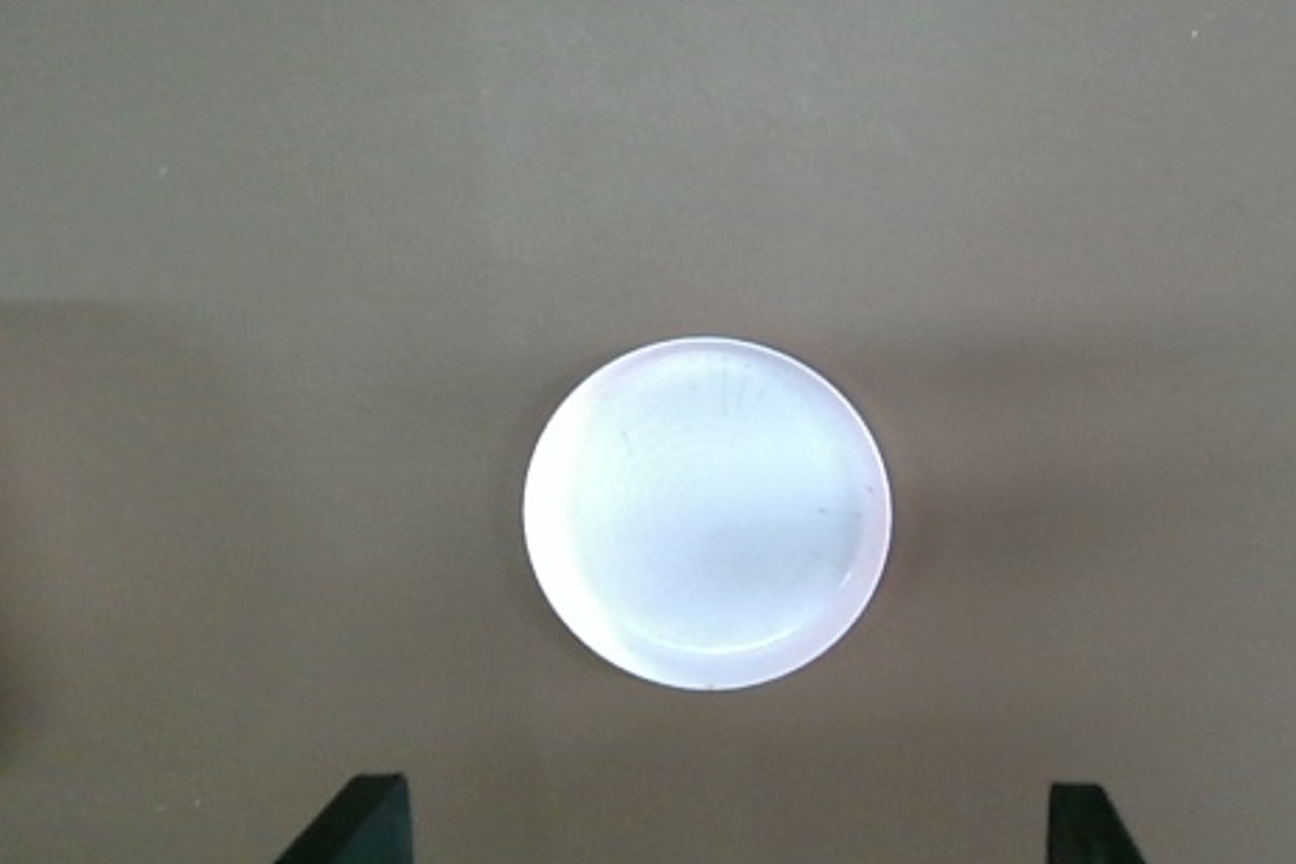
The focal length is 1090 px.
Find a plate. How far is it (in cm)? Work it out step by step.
Position in the image: (708, 500)
Edges: (525, 513), (890, 513)
Apparent size = 890 - 525 = 365 px
Actual size ~ 18.5 cm
Depth = focal length * actual size / apparent size = 1090 * 18.5 / 365 = 55.2 cm
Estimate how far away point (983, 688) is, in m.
0.587
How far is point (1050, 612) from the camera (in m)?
0.579
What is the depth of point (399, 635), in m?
0.576
